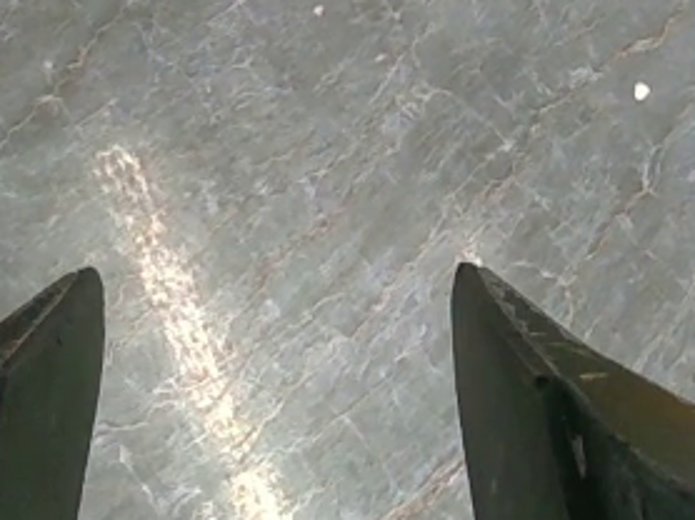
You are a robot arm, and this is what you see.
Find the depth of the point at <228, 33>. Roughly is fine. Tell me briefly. Looks like 28 cm.
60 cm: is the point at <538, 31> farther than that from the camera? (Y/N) N
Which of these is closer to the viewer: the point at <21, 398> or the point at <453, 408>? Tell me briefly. The point at <21, 398> is in front.
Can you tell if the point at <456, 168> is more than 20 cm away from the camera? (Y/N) Y
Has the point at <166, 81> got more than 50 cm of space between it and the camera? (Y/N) N
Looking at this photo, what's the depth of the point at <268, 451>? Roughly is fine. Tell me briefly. 30 cm, roughly.
